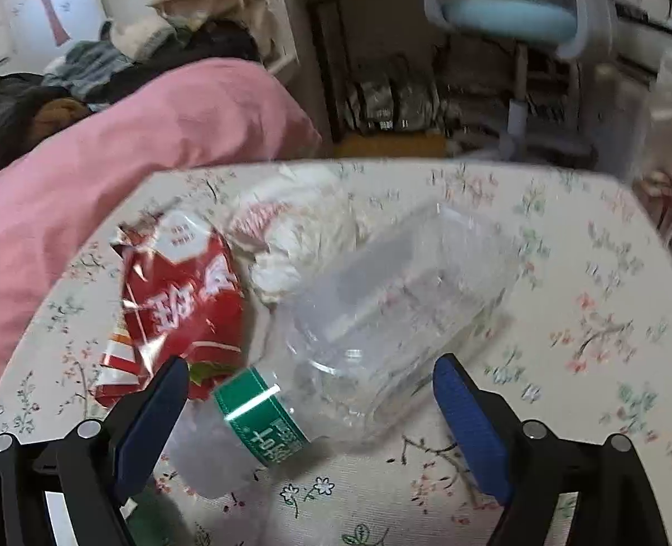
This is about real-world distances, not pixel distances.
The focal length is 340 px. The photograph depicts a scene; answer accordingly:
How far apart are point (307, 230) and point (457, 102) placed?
1166 mm

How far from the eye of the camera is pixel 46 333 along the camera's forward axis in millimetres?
186

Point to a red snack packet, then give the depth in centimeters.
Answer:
(183,304), 16.2 centimeters

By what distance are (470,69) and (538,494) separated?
141.1 centimetres

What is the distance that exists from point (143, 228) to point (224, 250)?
53 mm

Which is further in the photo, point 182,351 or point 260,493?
point 182,351

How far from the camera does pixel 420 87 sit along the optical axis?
114.1 cm

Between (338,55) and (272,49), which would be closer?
(272,49)

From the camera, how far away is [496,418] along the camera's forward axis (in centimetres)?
7.8

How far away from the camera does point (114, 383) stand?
133 mm

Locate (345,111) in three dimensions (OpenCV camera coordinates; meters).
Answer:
(0.043, -0.599, 1.183)

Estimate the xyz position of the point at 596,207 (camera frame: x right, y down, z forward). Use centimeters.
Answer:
(19.9, -4.7, 20.2)

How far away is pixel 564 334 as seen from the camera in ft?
0.484

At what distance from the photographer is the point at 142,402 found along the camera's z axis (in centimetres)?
7.7

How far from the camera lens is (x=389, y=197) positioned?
0.786 ft

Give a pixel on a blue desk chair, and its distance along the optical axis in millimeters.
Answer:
(508,16), 420 millimeters

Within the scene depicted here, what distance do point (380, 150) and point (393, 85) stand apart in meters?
0.261

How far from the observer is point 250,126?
0.472 m

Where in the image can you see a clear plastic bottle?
(397,315)
